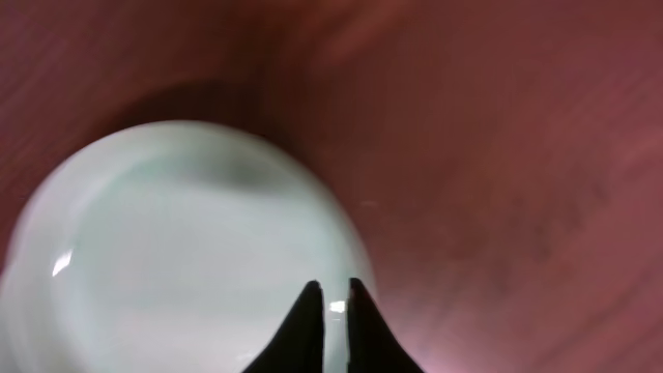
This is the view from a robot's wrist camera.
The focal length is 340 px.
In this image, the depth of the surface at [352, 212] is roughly twenty-one centimetres.
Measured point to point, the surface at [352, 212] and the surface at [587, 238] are fifteen centimetres apart.
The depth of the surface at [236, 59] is twenty-one centimetres.
